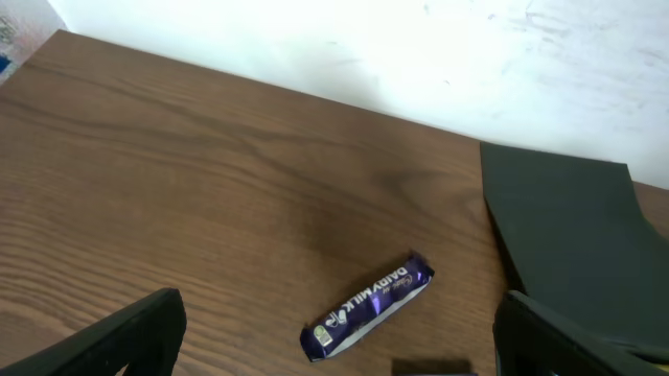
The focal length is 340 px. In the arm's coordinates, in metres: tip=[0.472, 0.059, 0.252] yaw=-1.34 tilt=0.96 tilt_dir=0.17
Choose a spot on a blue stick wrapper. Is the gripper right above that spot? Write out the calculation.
Blue stick wrapper: pixel (326, 338)
Where the gripper would land: (312, 353)
Offset right in the picture ≈ 0.012 m
Offset up in the picture ≈ 0.012 m
Picture right, in the arm's axes = (cos(yaw), sin(yaw)) = (cos(-1.34), sin(-1.34)) = (0.229, -0.973)
Picture up, in the arm's axes = (-sin(yaw), cos(yaw)) = (0.973, 0.229)
Move = offset right · picture right + offset up · picture up = 0.012 · (0.229, -0.973) + 0.012 · (0.973, 0.229) = (0.014, -0.009) m
New position = tip + move = (0.472, 0.059) + (0.014, -0.009) = (0.486, 0.050) m
Distance to move = √(0.014² + (-0.009)²) = 0.017 m
Lined up (within 0.02 m)? 0.017 < 0.02, so yes
